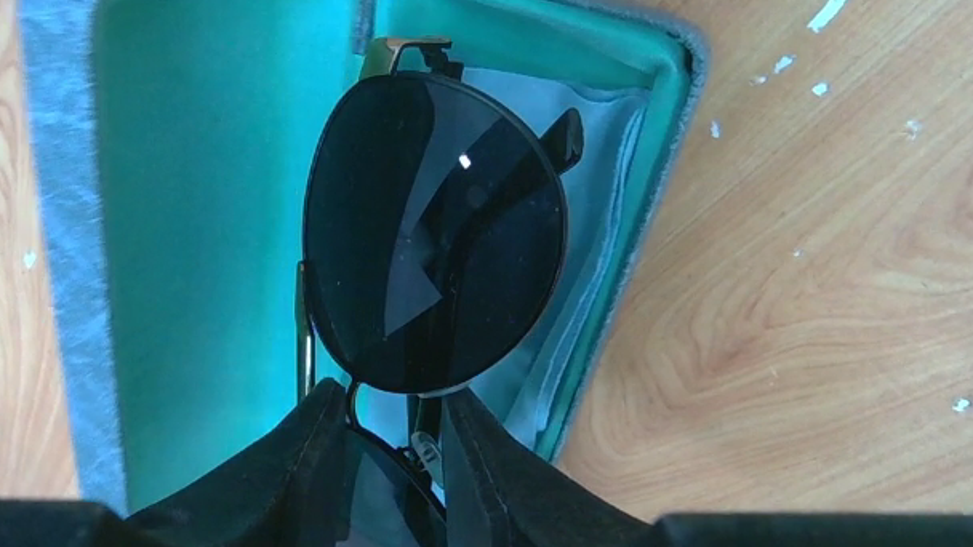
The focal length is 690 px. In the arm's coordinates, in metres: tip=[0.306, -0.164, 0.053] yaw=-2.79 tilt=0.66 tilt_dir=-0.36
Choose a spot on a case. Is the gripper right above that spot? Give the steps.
Case: pixel (191, 34)
Where the gripper would land: (396, 390)
Gap right in the picture ≈ -0.020 m
Gap up in the picture ≈ 0.073 m
Picture right, in the arm's axes = (cos(yaw), sin(yaw)) = (cos(-2.79), sin(-2.79)) = (-0.939, -0.344)
Picture up, in the arm's axes = (-sin(yaw), cos(yaw)) = (0.344, -0.939)
Move = gap right × picture right + gap up × picture up = -0.020 × (-0.939, -0.344) + 0.073 × (0.344, -0.939) = (0.044, -0.062) m
New position = tip + move = (0.306, -0.164) + (0.044, -0.062) = (0.350, -0.226) m
Distance to move = √(0.044² + (-0.062)²) = 0.076 m
Lined up (within 0.02 m)? 0.076 ≥ 0.02, so no
